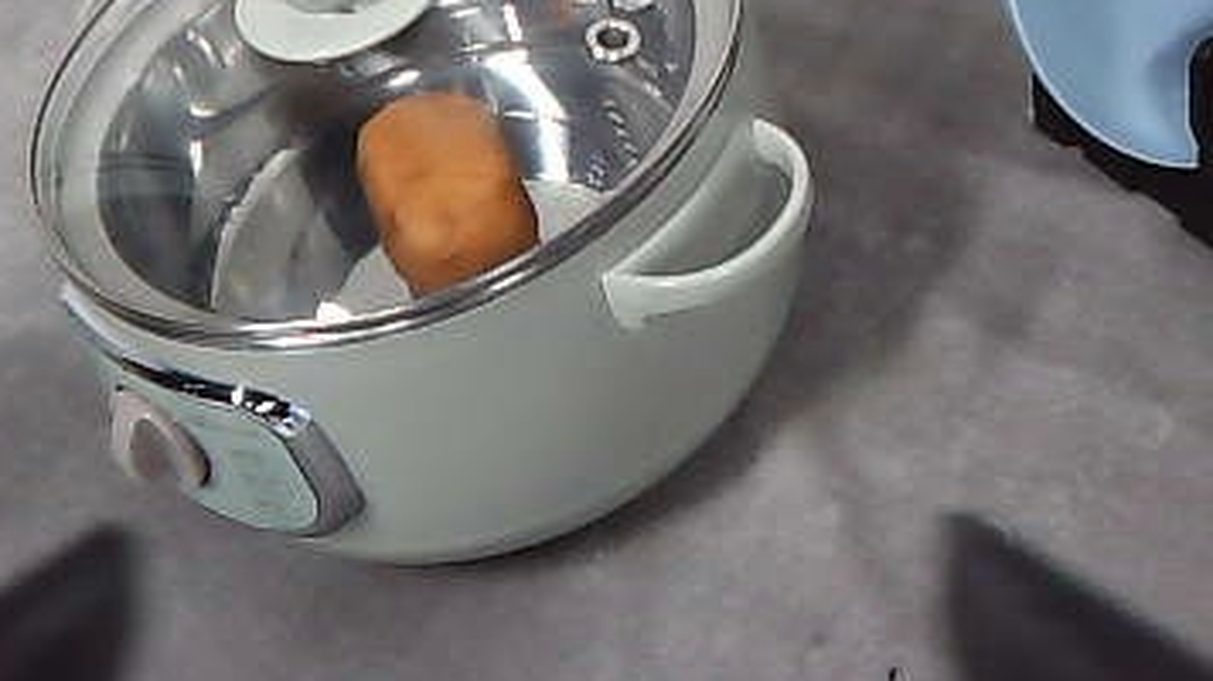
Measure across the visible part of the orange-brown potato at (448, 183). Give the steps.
True size: about 5.0 cm
Endpoints: (373, 213), (512, 158)
Apparent size = sqrt((512 - 373)^2 + (213 - 158)^2) = 149 px
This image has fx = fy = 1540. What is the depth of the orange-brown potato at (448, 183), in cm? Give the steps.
Depth = focal length * true size / apparent size = 1540 * 5.0 / 149 = 51.7 cm
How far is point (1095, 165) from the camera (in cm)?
56.9
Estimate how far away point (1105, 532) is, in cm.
47.0
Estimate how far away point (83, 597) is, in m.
0.110
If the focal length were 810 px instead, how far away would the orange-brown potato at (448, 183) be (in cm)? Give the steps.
Depth = focal length * true size / apparent size = 810 * 5.0 / 149 = 27.2 cm
